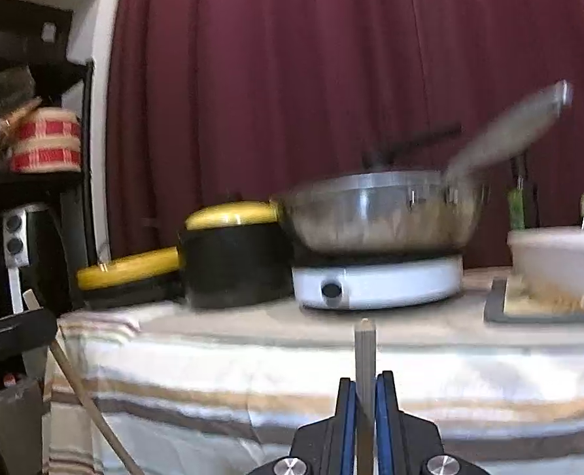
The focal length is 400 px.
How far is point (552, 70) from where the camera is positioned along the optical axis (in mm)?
666

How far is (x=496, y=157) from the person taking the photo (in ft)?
1.053

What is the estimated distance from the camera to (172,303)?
0.783 m

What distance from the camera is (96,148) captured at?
1137mm

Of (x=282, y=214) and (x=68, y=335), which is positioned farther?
(x=68, y=335)

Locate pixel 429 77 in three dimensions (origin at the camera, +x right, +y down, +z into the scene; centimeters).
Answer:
(28.5, -36.0, 79.4)

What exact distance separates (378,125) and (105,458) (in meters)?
0.898

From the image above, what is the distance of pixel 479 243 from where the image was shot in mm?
750

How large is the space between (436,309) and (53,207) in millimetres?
1093

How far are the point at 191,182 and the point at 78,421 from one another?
718 millimetres

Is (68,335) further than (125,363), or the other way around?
(68,335)

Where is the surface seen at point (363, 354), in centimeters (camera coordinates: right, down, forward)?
(2.0, 3.3, 10.8)

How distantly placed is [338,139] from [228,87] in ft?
1.220

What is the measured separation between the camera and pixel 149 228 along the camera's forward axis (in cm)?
119.3

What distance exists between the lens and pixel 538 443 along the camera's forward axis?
0.257 m

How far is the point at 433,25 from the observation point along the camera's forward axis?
2.535ft

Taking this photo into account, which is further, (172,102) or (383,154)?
(172,102)
